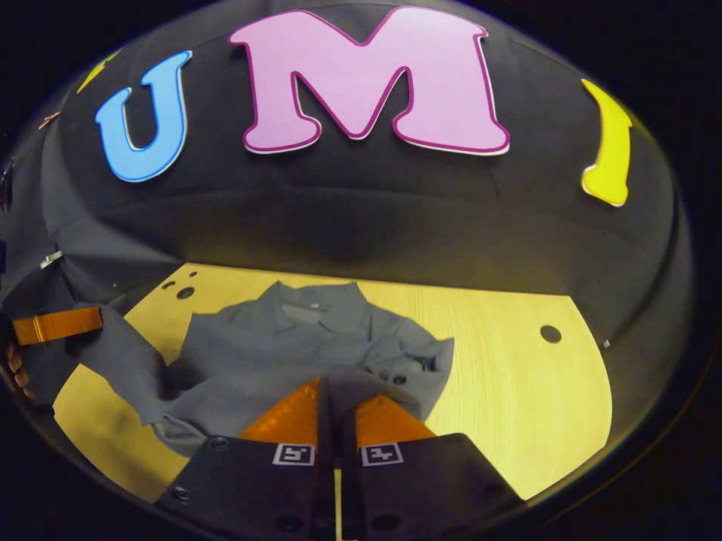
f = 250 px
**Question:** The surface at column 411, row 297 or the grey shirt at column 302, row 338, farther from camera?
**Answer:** the surface at column 411, row 297

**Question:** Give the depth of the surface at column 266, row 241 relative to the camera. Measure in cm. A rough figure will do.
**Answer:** approximately 46 cm

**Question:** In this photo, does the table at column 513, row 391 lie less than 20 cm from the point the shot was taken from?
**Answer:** no

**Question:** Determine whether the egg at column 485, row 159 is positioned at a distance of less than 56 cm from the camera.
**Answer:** not in view

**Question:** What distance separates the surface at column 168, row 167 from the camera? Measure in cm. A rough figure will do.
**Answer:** approximately 31 cm

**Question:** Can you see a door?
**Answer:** no

